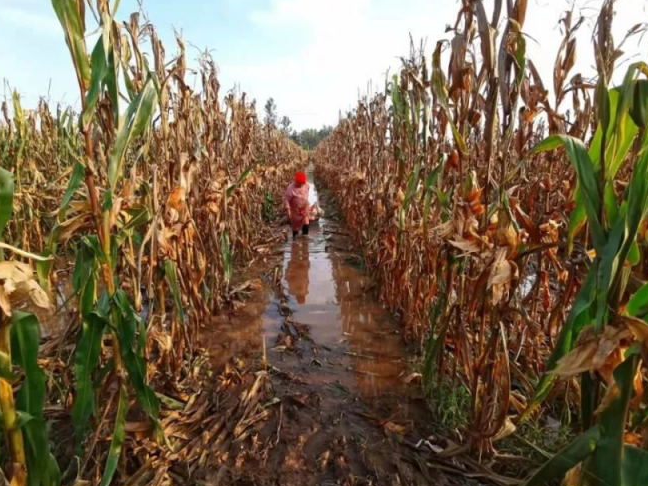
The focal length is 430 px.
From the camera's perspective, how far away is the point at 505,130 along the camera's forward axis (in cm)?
209

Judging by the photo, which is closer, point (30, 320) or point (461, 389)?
point (30, 320)

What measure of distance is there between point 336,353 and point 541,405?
172cm

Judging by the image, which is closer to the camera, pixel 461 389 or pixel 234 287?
pixel 461 389

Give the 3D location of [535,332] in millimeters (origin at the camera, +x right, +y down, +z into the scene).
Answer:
(1055, 446, 2217)

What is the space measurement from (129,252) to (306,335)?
2310 millimetres

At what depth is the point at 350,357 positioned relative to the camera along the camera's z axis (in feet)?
12.8

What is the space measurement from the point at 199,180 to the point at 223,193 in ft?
1.19

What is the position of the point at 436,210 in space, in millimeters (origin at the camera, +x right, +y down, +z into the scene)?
(898, -263, 3497)

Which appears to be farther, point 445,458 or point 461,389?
point 461,389

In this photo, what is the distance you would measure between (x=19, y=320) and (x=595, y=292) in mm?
1765

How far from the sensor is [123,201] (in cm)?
241

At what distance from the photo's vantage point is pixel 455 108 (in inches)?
108

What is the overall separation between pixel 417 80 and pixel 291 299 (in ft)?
10.1

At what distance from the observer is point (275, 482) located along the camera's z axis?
2.27m

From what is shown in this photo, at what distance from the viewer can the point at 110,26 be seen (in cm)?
180

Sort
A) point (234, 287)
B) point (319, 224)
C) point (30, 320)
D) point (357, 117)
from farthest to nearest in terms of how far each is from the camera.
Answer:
point (319, 224)
point (357, 117)
point (234, 287)
point (30, 320)

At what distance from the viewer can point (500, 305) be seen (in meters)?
2.18

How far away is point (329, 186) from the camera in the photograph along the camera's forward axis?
54.3ft

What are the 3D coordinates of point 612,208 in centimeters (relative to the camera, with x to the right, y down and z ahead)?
(80, -10, 123)

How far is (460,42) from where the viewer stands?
2.37 m

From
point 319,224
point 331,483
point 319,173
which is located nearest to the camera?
point 331,483

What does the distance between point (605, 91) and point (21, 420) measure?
2.02m
